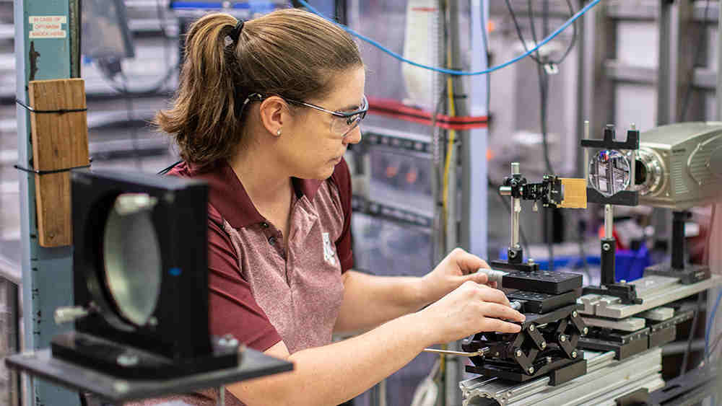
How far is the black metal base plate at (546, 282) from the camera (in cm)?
157.0
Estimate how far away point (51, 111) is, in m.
1.831
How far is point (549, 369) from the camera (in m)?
1.512
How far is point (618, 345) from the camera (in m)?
1.699
